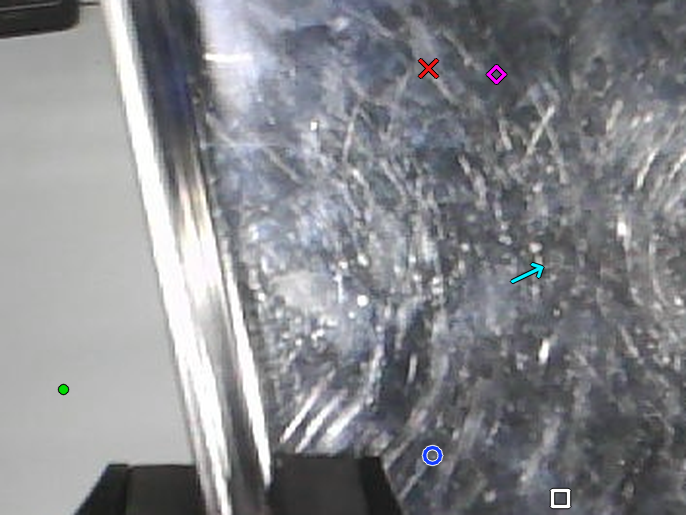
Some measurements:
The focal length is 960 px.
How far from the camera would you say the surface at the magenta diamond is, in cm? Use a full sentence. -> As far as I can tell, the surface at the magenta diamond is 19.4cm from the camera.
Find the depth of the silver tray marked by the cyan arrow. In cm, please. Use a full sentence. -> In camera coordinates, the silver tray marked by the cyan arrow has a depth of 19.2cm.
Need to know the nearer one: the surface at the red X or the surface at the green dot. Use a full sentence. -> In this photo, of the surface at the red X and the surface at the green dot, the one closer to the camera is the surface at the red X.
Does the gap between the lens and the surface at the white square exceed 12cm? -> Yes
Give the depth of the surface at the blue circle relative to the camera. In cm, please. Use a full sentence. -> The depth at the surface at the blue circle is 18.0cm.
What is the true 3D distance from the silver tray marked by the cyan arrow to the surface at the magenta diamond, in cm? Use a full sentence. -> The silver tray marked by the cyan arrow and the surface at the magenta diamond are 3.9cm apart.
